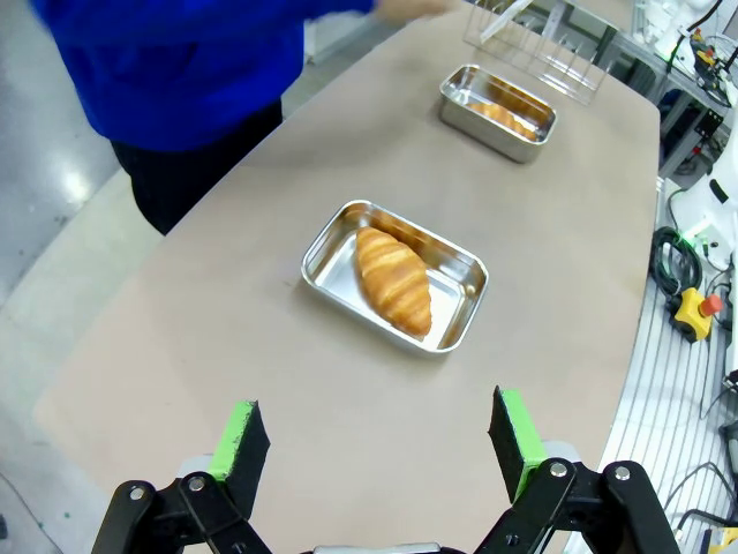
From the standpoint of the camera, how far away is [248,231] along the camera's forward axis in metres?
0.50

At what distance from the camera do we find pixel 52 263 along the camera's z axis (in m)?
1.40

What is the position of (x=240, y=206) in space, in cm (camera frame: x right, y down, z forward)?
(-16.7, -10.0, 51.9)

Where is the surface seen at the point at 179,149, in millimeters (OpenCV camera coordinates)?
(-259, -183, 512)

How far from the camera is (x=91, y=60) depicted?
1.186 feet

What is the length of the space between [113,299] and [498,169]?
1.853 feet

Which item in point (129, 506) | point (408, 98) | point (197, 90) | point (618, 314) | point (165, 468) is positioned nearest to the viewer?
point (129, 506)

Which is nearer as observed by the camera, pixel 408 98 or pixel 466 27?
pixel 408 98

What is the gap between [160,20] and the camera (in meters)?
0.29

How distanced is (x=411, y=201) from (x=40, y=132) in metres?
2.33

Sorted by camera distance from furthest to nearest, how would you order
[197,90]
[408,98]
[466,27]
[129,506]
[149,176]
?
[466,27], [408,98], [149,176], [197,90], [129,506]

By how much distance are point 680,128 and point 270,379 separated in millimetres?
2381

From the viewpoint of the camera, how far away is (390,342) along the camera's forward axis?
0.46 meters

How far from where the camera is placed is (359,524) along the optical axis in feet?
1.21

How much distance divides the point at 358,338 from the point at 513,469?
35.4cm

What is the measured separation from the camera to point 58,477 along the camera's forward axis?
40.10 inches

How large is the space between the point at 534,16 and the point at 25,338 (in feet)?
11.19

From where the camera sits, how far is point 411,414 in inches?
16.76

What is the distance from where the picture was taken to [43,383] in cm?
117.9

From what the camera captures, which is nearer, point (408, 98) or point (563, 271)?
point (563, 271)

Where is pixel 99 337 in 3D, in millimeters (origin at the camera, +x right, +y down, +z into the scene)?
(-316, 63, 417)

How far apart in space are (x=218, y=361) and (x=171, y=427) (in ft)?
0.29

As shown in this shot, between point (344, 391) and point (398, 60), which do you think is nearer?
point (344, 391)
